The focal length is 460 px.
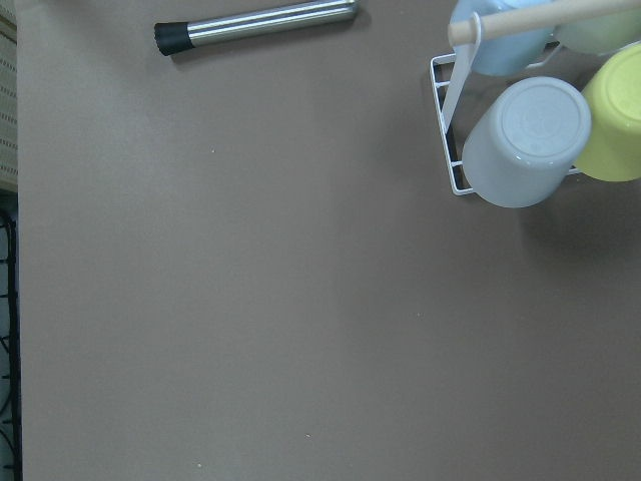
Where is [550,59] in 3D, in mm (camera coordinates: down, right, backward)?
(-171, 215, -434)

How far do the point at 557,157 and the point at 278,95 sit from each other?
11.58 inches

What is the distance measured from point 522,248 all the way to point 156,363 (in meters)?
0.365

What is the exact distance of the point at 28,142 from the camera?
514 millimetres

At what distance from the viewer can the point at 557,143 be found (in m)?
0.263

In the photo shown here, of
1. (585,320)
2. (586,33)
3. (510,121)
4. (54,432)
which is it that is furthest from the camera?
(54,432)

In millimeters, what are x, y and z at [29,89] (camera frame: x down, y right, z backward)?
(-172, -328, -522)

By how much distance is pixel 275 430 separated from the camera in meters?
0.435

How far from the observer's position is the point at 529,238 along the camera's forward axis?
16.57 inches

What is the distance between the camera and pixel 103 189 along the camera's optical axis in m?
0.492

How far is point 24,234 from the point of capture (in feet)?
1.642

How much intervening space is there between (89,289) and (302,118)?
0.281 metres

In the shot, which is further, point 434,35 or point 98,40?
point 98,40

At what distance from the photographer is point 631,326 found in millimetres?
400

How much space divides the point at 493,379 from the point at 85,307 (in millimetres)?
404

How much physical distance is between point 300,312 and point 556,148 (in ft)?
0.868

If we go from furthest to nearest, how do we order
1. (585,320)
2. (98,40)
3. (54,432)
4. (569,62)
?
(98,40) > (54,432) > (569,62) > (585,320)

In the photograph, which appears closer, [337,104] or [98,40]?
[337,104]

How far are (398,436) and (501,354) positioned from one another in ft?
0.387

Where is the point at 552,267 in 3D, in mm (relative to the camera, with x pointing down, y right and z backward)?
(22, 207, -415)

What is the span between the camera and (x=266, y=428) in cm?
43.6

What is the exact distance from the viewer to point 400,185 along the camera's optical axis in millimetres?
444

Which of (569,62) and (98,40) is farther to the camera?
(98,40)
